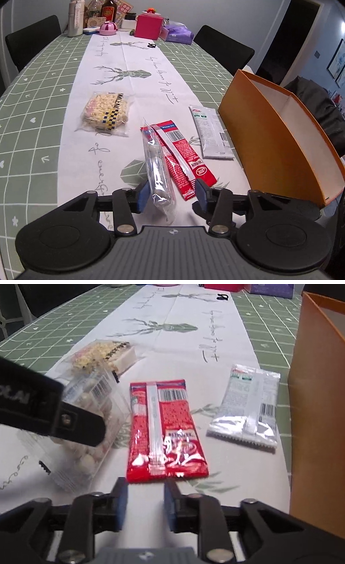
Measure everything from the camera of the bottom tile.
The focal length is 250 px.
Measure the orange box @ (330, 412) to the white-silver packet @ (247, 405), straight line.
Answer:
~4.7 inches
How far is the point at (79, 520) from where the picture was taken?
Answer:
~2.8 inches
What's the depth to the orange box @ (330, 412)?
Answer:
~5.0 inches
